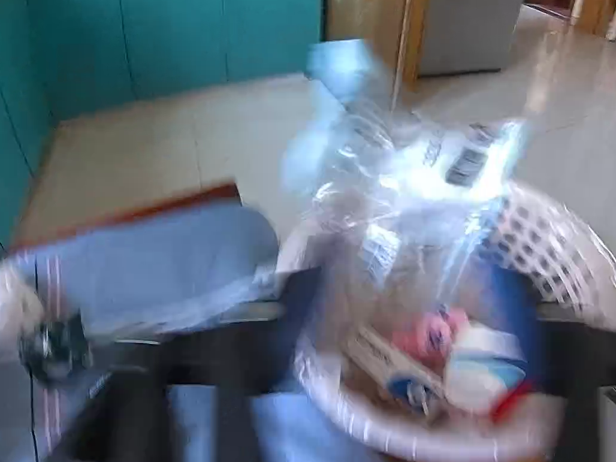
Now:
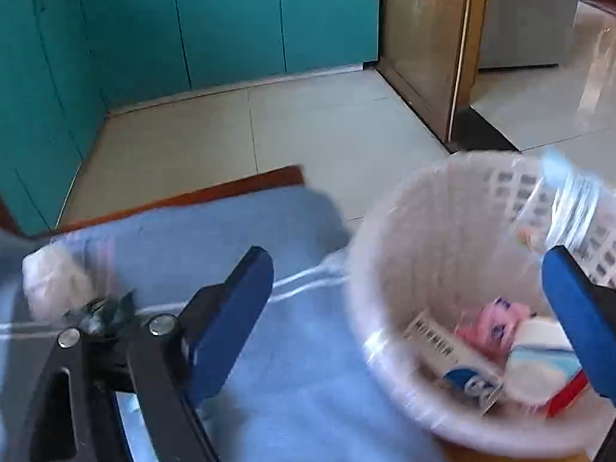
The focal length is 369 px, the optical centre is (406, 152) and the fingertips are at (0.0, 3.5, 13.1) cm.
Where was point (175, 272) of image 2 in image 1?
[119, 292]
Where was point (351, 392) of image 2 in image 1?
[287, 406]
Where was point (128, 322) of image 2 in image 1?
[77, 344]
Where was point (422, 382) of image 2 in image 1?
[359, 394]
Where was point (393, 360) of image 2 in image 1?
[328, 372]
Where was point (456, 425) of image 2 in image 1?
[399, 436]
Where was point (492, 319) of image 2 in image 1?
[430, 326]
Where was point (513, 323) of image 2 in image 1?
[450, 330]
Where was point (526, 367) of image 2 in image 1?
[467, 376]
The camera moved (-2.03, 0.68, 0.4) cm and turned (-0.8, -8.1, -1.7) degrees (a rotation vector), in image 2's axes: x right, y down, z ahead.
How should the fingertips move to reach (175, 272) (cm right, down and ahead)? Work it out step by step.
Match in image 1: (119, 292)
Lens distortion: too large to triangulate
Depth by eye: about 26.1 cm
Right of the camera: about -20.0 cm
Down from the camera: about 10.5 cm
Offset = (right, down, depth) - fingertips = (-20.0, 10.5, 26.1) - (0.0, 3.5, 13.1) = (-20.0, 7.0, 13.0) cm
Is that point where the fingertips would close? no
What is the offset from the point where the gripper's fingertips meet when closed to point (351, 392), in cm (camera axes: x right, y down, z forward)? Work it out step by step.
Match in image 1: (287, 406)
Lens distortion: too large to triangulate
Depth by eye: about 20.3 cm
Right of the camera: about -3.6 cm
Down from the camera: about 15.8 cm
Offset = (right, down, depth) - fingertips = (-3.6, 15.8, 20.3) - (0.0, 3.5, 13.1) = (-3.6, 12.3, 7.2) cm
Is that point where the fingertips would close? no
